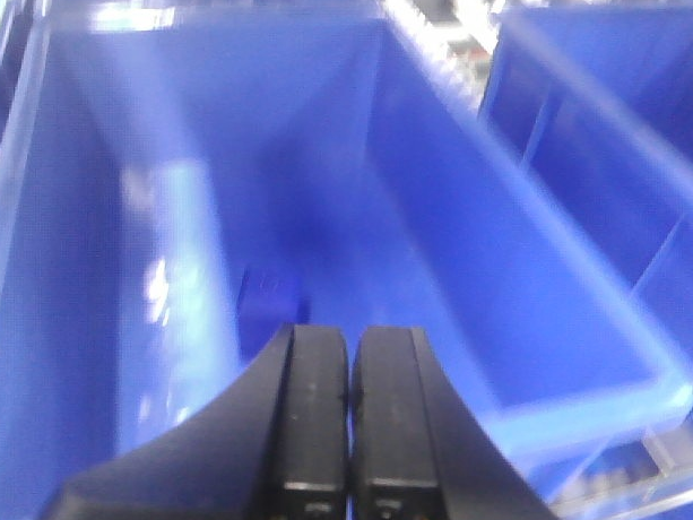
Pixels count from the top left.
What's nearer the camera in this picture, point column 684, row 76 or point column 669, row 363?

Point column 669, row 363.

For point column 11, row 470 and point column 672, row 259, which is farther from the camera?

Point column 672, row 259.

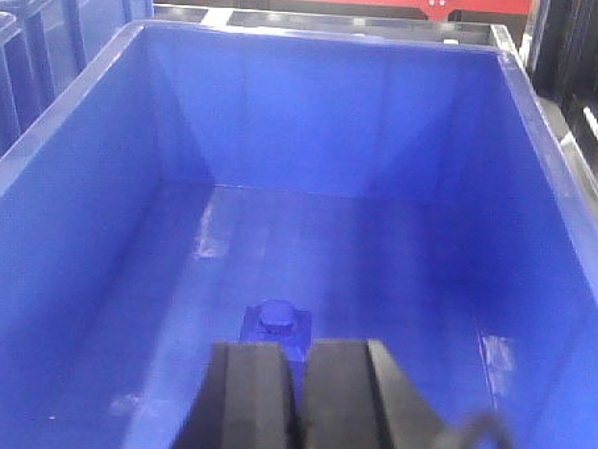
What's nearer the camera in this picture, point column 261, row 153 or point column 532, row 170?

Point column 532, row 170.

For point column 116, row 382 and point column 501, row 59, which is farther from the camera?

Point column 501, row 59.

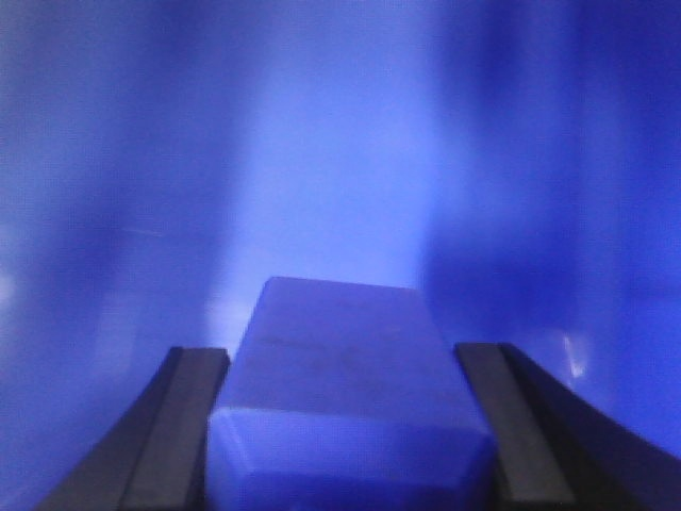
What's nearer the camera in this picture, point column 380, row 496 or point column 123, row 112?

Point column 380, row 496.

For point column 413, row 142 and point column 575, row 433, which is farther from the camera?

Point column 413, row 142.

